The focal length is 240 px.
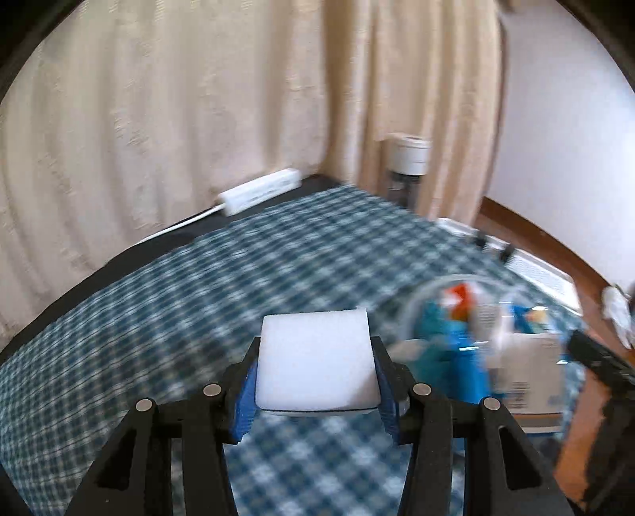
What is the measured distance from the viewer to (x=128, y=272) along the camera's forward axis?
0.340 metres

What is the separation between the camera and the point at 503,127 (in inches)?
58.09

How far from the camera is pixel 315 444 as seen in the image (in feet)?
0.575

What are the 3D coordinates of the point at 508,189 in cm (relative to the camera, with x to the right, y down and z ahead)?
(189.7, -90.1, 179.9)

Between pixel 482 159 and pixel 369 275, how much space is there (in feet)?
3.886

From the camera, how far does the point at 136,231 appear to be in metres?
0.369

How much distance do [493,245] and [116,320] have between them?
0.894 metres

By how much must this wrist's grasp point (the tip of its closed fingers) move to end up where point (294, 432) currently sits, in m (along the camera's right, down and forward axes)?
(-0.021, 0.098, 0.052)

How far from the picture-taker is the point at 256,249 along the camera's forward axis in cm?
37.3

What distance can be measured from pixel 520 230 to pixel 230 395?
2.833m

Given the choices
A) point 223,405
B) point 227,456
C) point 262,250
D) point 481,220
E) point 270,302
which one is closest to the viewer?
point 223,405

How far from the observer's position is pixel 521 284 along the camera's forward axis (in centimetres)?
30.2

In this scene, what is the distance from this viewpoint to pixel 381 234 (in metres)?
0.396

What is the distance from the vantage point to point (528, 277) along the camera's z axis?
0.501 metres

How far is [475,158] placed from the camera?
3.111 ft

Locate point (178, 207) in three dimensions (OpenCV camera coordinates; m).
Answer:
(-0.279, -0.142, 0.412)

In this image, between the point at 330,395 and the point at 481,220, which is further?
the point at 481,220

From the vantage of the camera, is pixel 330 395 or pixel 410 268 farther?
pixel 410 268

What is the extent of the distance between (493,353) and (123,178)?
56.3 cm

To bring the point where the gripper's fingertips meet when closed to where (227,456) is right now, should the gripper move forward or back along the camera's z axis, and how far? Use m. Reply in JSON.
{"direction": "forward", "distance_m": 0.031}

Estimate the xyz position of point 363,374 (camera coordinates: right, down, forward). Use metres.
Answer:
(0.019, 0.040, 0.097)

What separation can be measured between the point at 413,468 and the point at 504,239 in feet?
8.137

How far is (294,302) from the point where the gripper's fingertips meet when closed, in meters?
0.165

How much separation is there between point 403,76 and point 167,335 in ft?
2.660

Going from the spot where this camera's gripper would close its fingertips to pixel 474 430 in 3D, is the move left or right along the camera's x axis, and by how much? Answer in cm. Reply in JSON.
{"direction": "right", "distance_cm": 5.3}

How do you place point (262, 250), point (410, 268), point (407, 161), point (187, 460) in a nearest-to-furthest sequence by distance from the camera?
point (187, 460), point (410, 268), point (262, 250), point (407, 161)

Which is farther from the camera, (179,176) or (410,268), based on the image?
(179,176)
